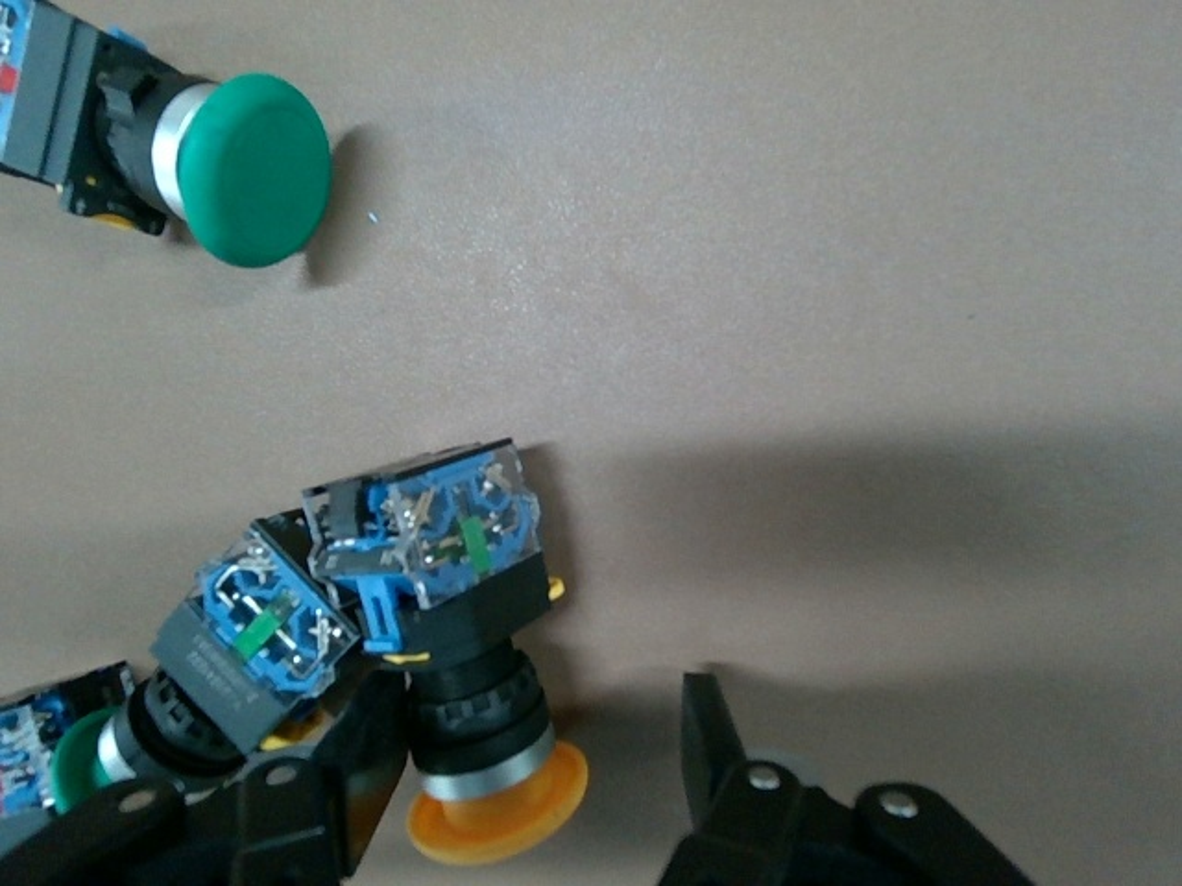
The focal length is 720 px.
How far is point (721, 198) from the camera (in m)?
0.151
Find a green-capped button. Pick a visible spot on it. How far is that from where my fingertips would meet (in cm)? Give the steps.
Where the fingertips would meet: at (548, 705), depth ≈ 16.4 cm
Green-capped button: at (255, 155), depth ≈ 14.3 cm
Forward = object depth − fingertip depth = 14.3 − 16.4 = -2.1 cm
Right of the fingertips ≈ -5.8 cm
Down from the fingertips ≈ -11.8 cm
Distance = √(forward² + right² + down²) = √((-2.1)² + (-5.8)² + (-11.8)²) = 13.3 cm
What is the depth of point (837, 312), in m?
0.149
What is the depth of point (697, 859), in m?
0.088
